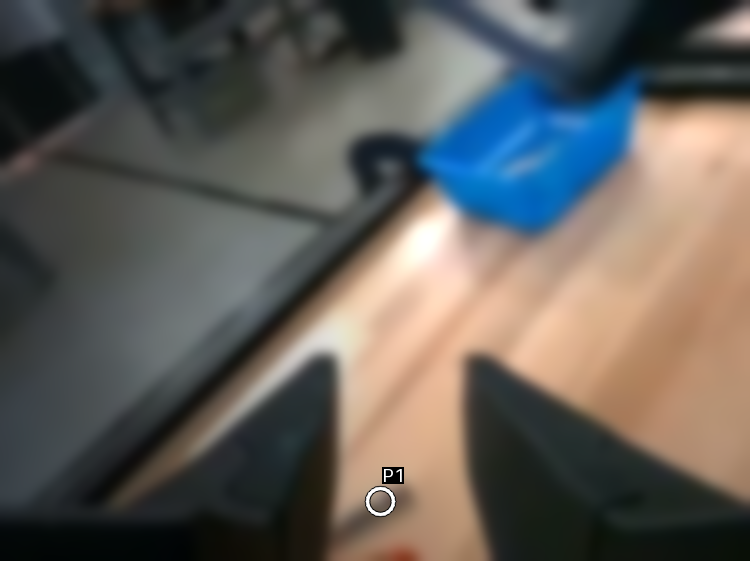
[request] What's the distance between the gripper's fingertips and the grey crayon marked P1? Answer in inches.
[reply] 10.3 inches.
